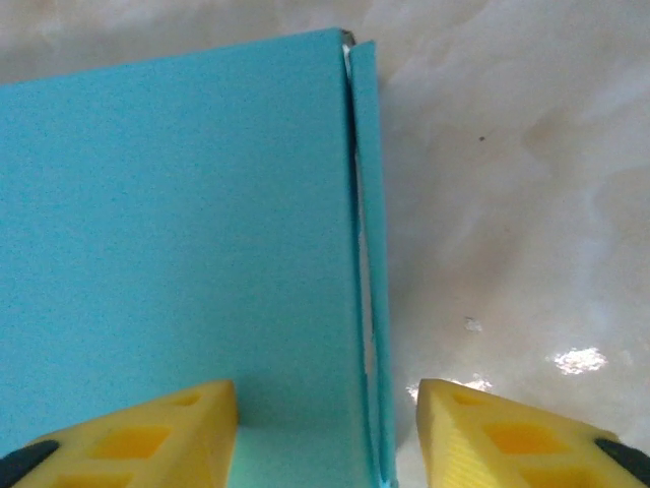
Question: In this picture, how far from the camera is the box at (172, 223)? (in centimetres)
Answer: 9.4cm.

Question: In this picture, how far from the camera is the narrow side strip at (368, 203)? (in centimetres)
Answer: 8.7cm.

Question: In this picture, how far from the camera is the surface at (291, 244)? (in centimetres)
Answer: 8.8cm.

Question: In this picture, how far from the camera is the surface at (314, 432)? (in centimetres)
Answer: 8.8cm.

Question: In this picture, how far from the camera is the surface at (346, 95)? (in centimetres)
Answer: 8.7cm.

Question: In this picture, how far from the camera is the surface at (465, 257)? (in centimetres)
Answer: 11.9cm.

